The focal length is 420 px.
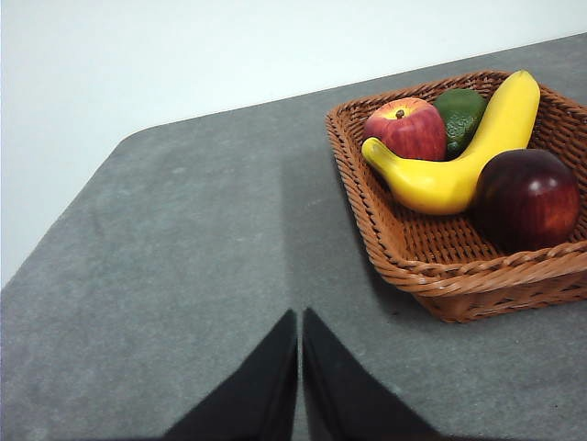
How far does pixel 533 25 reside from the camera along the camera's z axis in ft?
2.246

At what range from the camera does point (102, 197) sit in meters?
0.518

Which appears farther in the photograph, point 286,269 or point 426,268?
point 286,269

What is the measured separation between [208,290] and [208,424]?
26.5 centimetres

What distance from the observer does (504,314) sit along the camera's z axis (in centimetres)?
25.4

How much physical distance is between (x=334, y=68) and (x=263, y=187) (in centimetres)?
33.6

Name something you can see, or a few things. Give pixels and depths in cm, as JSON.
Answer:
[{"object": "green fruit", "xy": [460, 114], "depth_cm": 37.3}, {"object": "brown wicker basket", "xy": [431, 266], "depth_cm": 20.8}, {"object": "plum", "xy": [525, 198], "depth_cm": 25.0}, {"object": "red apple", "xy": [405, 129], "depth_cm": 33.2}, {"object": "yellow banana", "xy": [468, 152], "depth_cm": 32.1}]

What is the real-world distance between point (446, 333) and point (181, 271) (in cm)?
21.8

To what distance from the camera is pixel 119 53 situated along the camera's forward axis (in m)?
0.653

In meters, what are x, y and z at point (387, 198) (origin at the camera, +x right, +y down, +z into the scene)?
(0.071, -0.018, 0.340)

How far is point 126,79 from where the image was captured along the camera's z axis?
0.674m

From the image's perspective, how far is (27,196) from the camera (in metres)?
0.766

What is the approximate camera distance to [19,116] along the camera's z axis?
689 millimetres

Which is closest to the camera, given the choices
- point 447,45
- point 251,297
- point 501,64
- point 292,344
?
point 292,344

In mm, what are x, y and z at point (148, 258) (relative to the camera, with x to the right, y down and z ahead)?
(-140, 34, 382)

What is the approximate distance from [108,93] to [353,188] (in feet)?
1.824

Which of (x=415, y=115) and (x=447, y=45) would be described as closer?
(x=415, y=115)

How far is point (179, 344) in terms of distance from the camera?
28.7 centimetres
